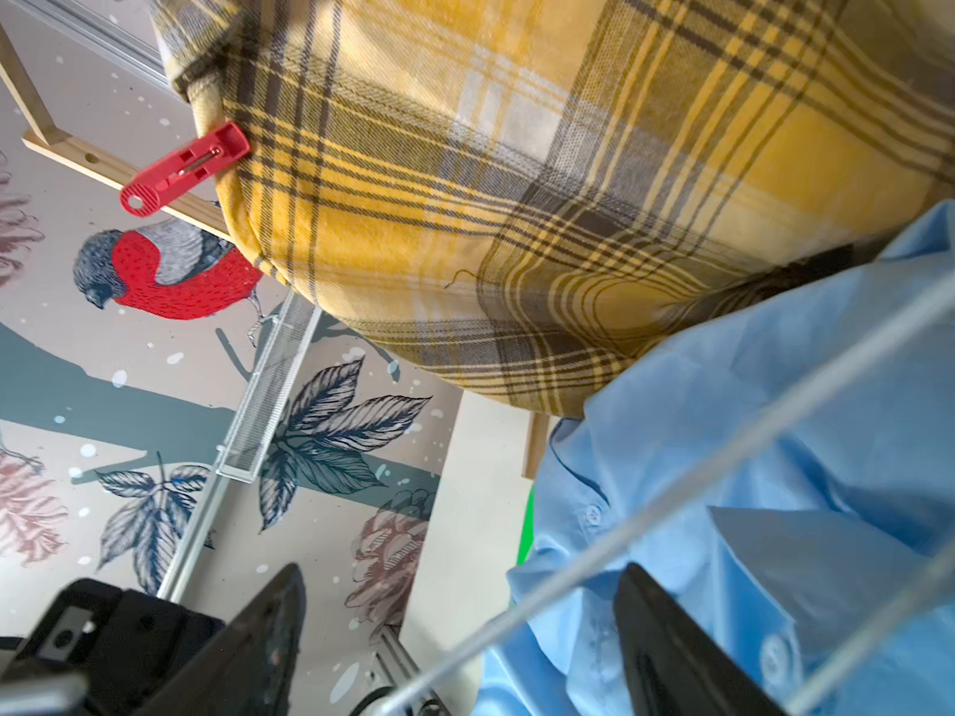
fingertip aim correction toward the red clothespin (inches; use signs: + is right and up)	[-4.9, 2.9]
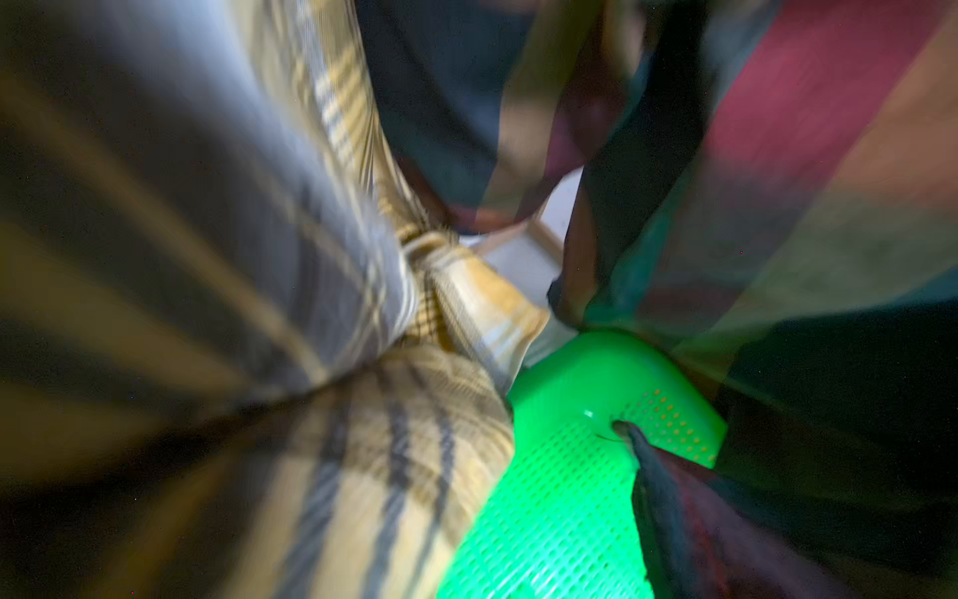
fingertip aim correction toward the green basket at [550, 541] (inches; count right and up as positive)	[2.5, -8.7]
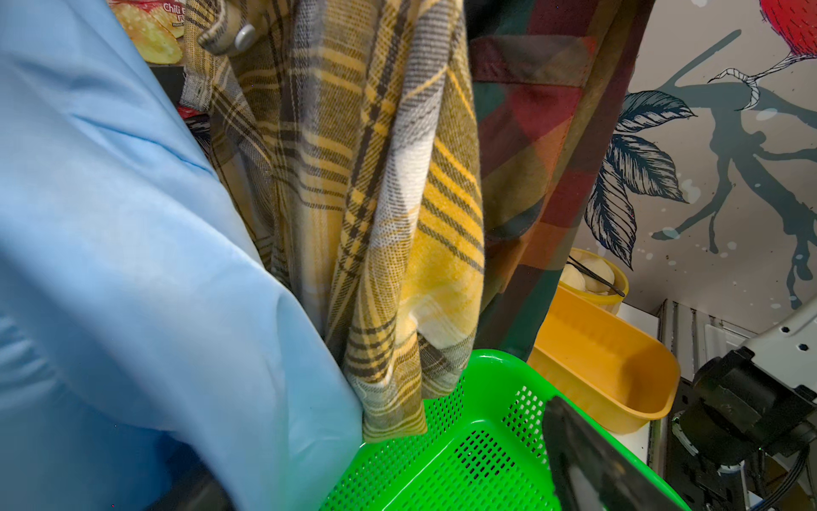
fingertip aim correction toward the green basket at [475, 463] (inches; use signs: + is right and up)	[3.4, -11.8]
